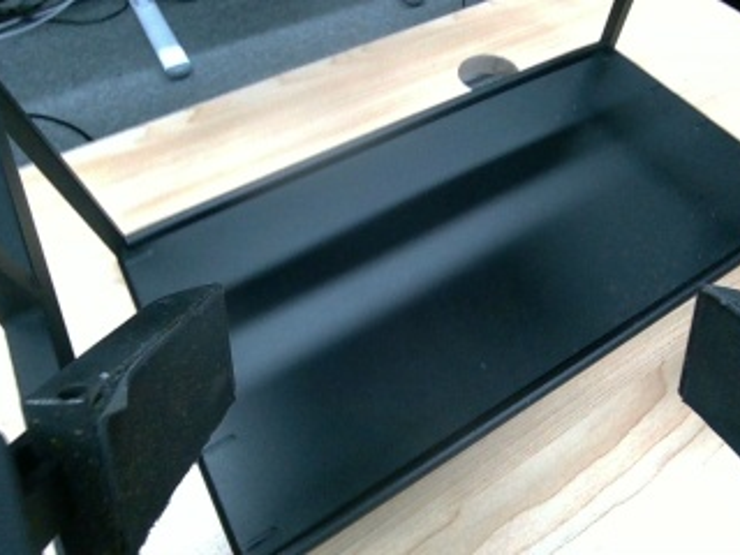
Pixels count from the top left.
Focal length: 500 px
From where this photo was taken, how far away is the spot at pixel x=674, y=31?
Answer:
~16.1 inches
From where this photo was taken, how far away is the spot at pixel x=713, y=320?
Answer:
~3.4 inches
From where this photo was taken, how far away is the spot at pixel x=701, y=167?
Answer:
~12.5 inches
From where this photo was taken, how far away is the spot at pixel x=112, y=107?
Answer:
~57.6 inches
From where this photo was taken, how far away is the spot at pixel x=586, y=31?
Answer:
~16.7 inches
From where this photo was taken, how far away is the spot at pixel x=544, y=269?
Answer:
~10.9 inches
